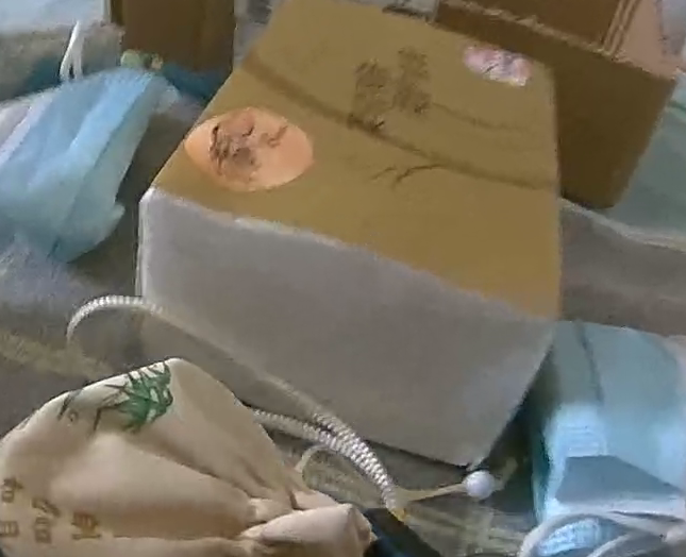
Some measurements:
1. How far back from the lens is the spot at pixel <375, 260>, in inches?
6.6 inches
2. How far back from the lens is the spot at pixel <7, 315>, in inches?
8.2 inches
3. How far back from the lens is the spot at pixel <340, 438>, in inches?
7.8 inches
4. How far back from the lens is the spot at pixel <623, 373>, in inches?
7.4 inches
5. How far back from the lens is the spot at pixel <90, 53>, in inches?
9.9 inches
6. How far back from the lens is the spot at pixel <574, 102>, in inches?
11.0 inches
